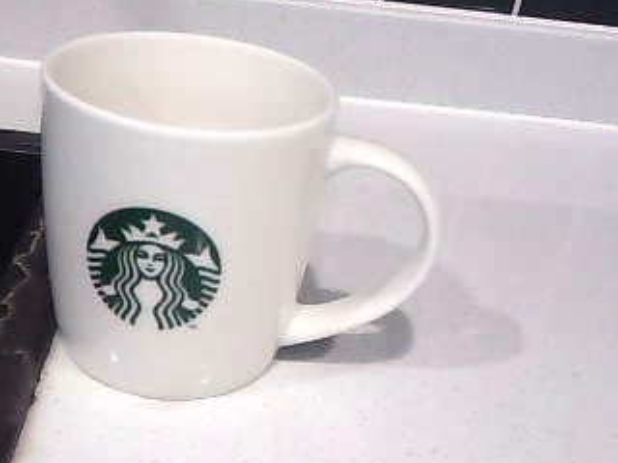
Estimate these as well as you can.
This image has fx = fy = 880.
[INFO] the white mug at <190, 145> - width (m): 0.117
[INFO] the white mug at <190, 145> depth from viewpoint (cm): 22.5
